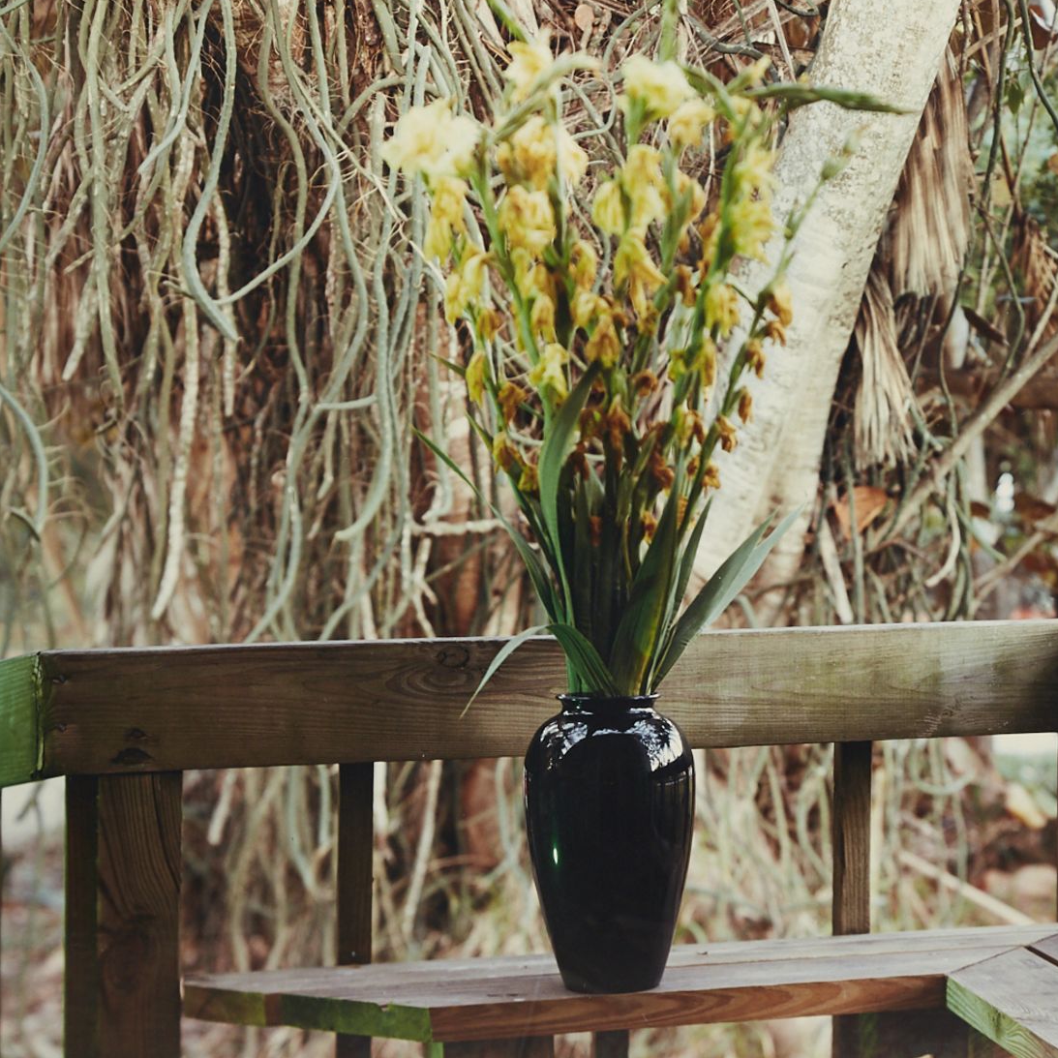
What's the actual width across the black ceramic vase seen at (610, 837)? [cm] Number only. -> 16
I'm about to grab the green leaf seen at (721, 590). How wide is it? [cm] Number only. -> 3
From end to end, how long is the black ceramic vase seen at (610, 837)? [cm] Number only. -> 29
What's the 3D distance the weathered wood plank seen at (519, 694) to the black ceramic vase seen at (610, 837)? [cm] Number only. -> 27
